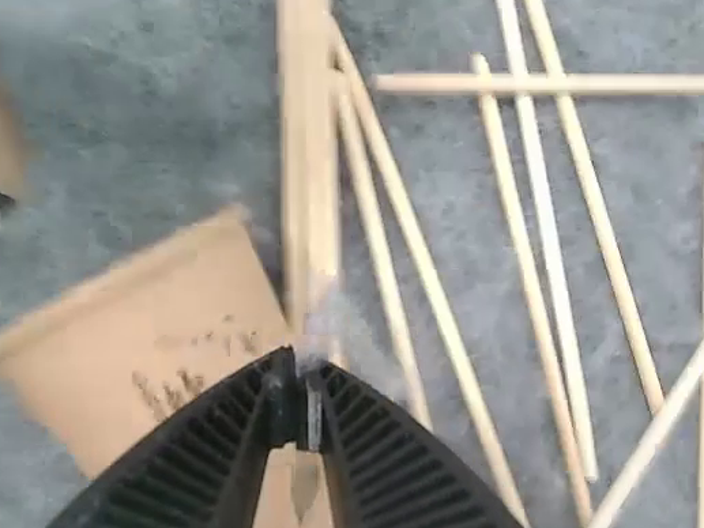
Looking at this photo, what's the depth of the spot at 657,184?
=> 247 millimetres
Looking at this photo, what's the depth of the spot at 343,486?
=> 97 millimetres
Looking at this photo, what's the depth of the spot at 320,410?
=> 122 millimetres
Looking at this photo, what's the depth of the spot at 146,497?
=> 89 millimetres
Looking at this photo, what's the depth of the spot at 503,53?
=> 231 millimetres
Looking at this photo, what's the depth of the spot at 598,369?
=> 236 millimetres
